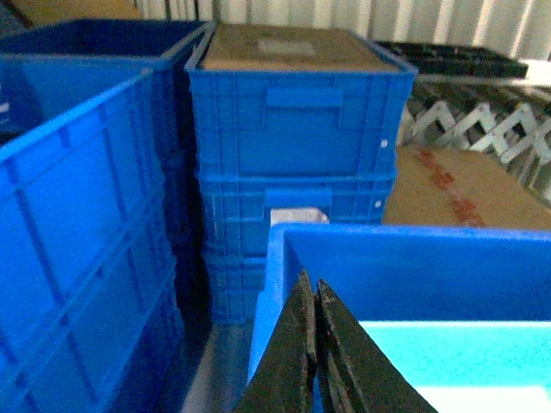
**Question:** For this image, is the blue box at (470,358) less than 20 cm away from the camera?
**Answer:** no

**Question:** For this image, is the spot at (273,284) less than 18 cm away from the camera?
**Answer:** no

**Question:** For this image, is the spot at (156,306) less than 30 cm away from the camera?
**Answer:** no

**Question:** For this image, is the spot at (374,381) less than 10 cm away from the camera?
**Answer:** yes

**Question:** For this image, is the spot at (330,174) less than 44 cm away from the camera?
**Answer:** no

**Question:** For this image, is the spot at (140,261) less than 100 cm away from the camera?
**Answer:** yes

